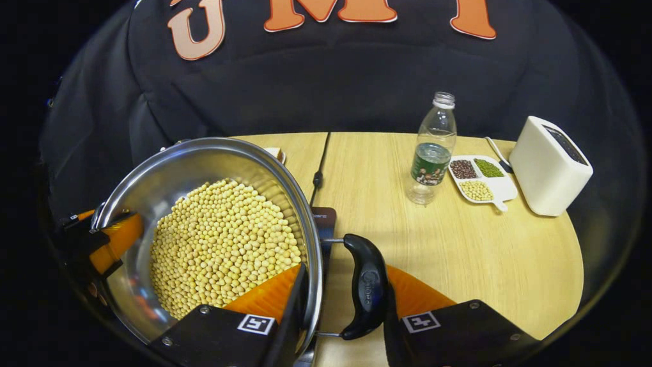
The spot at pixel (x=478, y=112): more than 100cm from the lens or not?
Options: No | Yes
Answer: No
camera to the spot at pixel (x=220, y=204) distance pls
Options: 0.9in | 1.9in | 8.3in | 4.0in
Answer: 8.3in
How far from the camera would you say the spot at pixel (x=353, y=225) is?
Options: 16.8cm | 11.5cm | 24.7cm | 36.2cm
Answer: 36.2cm
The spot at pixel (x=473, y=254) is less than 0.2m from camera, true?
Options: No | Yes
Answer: No
